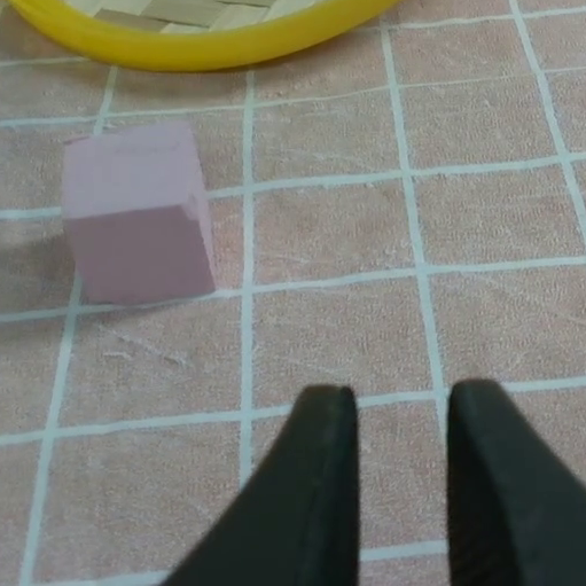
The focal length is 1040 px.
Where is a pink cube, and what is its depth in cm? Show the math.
Location: (137, 211)
Opposite edges: (125, 129), (146, 303)
Size in the image = sqrt((146 - 125)**2 + (303 - 129)**2) = 175 px
Real size ~ 4.8 cm
Depth = focal length * real size / size in the image = 1040 * 4.8 / 175 = 28.5 cm
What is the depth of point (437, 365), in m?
0.262
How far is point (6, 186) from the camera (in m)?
0.323
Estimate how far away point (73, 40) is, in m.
0.366
